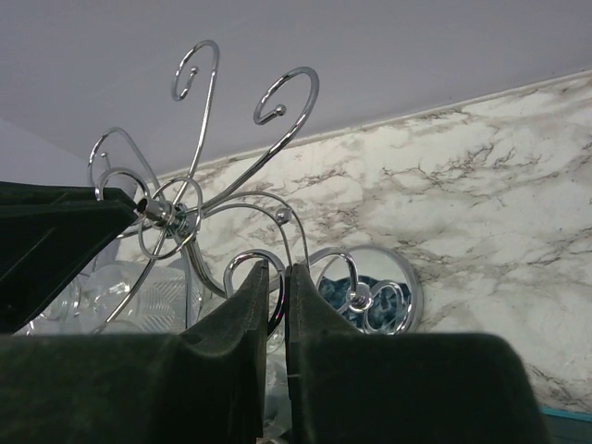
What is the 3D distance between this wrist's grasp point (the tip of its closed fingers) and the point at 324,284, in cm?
38.6

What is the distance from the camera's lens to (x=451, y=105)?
0.523m

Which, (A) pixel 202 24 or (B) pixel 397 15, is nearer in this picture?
(B) pixel 397 15

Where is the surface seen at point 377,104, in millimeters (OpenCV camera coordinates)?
(122, -187, 560)

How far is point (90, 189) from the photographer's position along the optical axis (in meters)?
0.199

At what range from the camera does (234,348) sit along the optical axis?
6.7 cm

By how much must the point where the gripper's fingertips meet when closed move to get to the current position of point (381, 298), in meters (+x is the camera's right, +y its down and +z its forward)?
(0.112, 0.075, 0.317)

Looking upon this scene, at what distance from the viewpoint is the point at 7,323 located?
176mm

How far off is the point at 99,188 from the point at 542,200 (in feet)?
1.465

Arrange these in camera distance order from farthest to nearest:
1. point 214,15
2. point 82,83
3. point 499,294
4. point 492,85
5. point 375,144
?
point 82,83, point 375,144, point 492,85, point 214,15, point 499,294

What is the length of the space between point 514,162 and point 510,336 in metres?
0.211

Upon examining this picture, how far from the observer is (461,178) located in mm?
476

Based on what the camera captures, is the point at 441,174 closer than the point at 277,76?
Yes

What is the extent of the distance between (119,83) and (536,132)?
2.049 feet

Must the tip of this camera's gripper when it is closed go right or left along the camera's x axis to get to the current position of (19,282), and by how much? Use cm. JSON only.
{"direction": "left", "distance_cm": 13.2}

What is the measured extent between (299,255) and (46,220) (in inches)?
16.36

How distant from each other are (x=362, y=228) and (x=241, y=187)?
10.89 inches

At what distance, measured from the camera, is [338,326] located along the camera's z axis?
8.4cm

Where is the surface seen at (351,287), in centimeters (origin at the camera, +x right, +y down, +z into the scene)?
(7.3, 8.6, 49.8)

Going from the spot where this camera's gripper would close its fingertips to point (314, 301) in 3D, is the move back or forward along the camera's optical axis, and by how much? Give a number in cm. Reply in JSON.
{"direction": "back", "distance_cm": 4.7}

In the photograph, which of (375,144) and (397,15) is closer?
(397,15)

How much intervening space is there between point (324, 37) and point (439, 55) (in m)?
0.150

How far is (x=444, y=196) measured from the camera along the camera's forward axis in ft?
1.568

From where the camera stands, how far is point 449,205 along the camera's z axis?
0.470 metres

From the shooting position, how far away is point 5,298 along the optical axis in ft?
0.577

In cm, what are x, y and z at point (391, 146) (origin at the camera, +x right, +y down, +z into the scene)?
(14.1, -11.9, 55.2)

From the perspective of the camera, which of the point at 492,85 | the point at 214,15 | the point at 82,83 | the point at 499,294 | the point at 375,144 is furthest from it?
the point at 82,83
